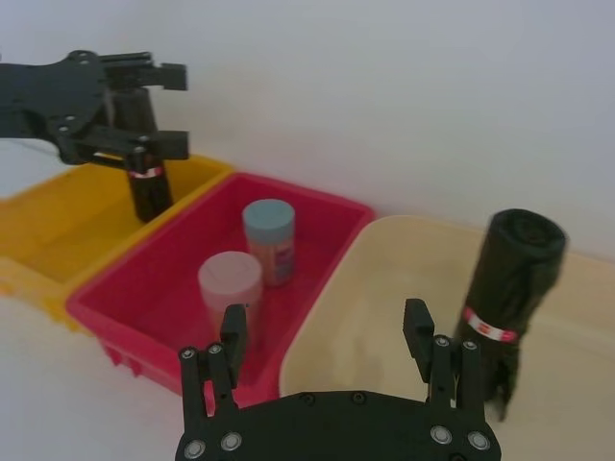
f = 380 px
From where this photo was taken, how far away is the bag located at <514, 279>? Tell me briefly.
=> Roughly 214 millimetres.
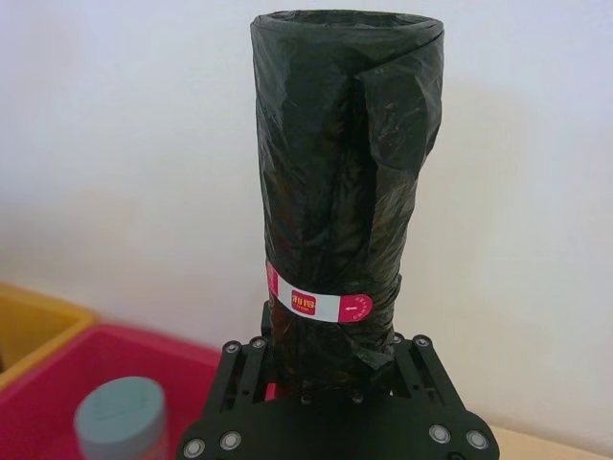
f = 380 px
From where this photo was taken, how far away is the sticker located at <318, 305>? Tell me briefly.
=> Roughly 104 millimetres.
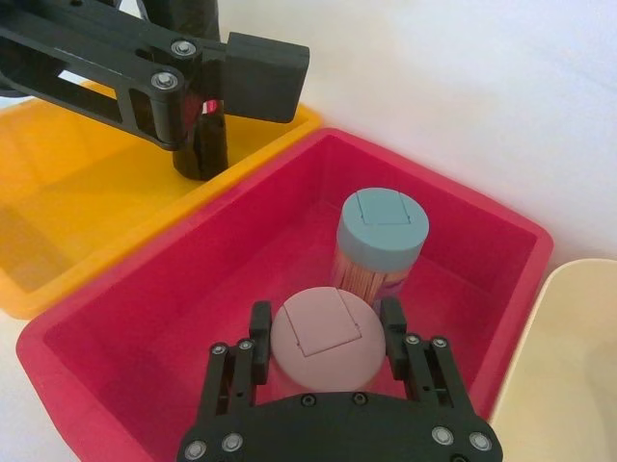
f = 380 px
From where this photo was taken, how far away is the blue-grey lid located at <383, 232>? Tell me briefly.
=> Roughly 201 millimetres.
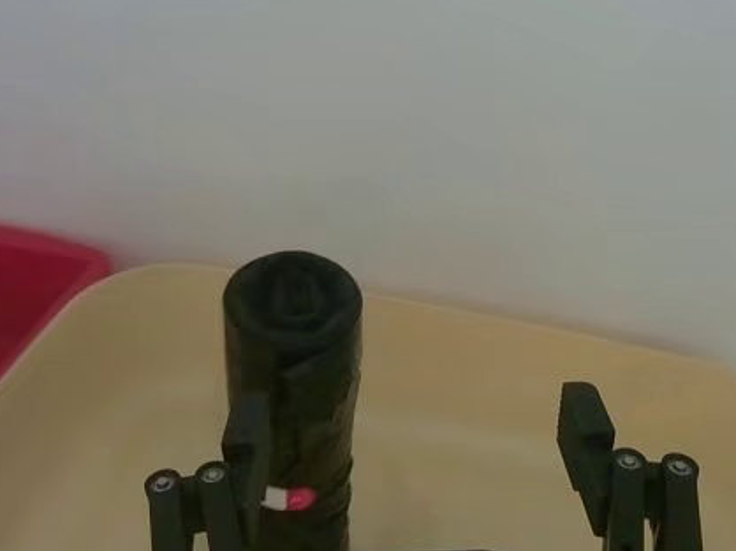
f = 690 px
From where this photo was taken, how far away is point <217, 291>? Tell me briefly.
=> Roughly 348 millimetres.
